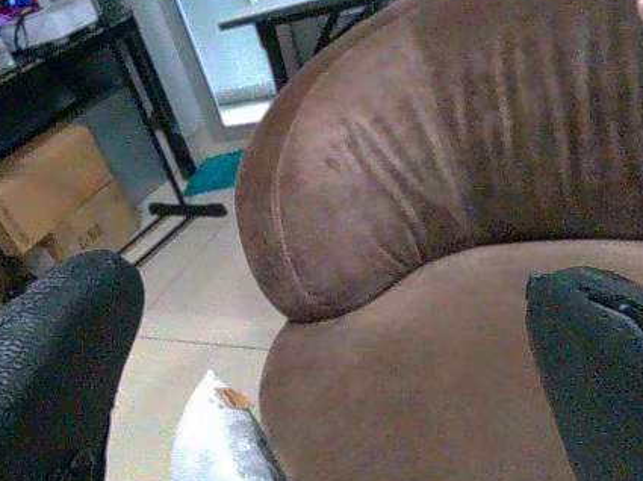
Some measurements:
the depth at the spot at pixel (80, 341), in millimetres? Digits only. 72
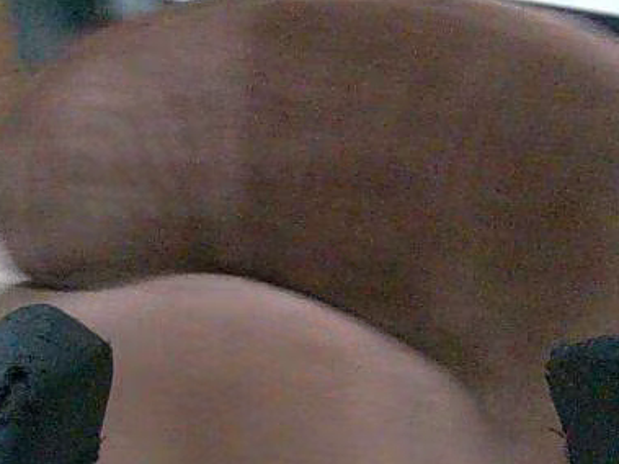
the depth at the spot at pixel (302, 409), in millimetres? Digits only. 648
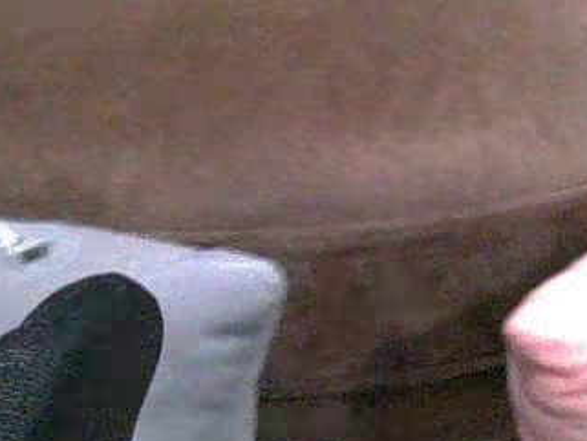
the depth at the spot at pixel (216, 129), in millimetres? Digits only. 355
